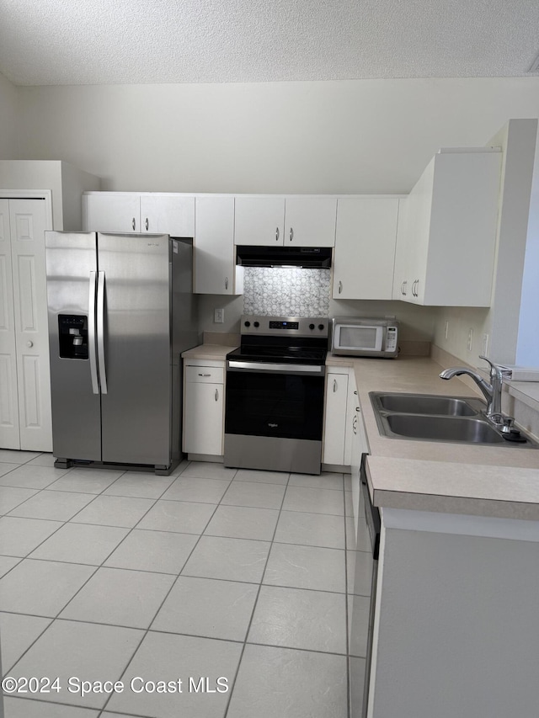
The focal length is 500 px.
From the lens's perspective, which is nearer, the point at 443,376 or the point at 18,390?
the point at 443,376

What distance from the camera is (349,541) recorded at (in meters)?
2.79

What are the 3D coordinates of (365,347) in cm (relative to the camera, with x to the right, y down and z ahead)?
(74, -9, 383)

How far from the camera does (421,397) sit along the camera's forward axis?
2430mm

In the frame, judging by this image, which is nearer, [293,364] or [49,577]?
[49,577]

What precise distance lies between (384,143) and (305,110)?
69 centimetres

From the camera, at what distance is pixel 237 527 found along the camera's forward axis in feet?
9.53

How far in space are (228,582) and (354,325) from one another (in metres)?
2.14

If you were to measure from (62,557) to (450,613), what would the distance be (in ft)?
6.83

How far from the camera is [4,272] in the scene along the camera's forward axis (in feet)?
12.7

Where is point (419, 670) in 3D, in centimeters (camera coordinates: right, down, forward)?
(33, 69, 111)

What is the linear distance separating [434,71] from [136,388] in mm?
3230

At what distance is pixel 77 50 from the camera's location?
3639 millimetres

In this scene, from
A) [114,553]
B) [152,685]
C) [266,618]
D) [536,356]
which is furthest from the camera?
[536,356]

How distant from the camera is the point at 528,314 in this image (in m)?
3.05

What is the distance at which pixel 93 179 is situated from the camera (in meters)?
4.24

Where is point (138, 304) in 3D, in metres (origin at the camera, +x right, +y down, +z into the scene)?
(-0.92, -0.39, 3.53)

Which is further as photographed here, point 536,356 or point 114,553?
point 536,356

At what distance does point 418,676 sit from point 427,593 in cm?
19

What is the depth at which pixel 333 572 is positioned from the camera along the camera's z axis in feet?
8.15

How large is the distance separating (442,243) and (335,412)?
1.58m

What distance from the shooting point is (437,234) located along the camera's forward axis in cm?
250

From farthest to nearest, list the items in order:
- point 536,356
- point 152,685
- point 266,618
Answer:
1. point 536,356
2. point 266,618
3. point 152,685
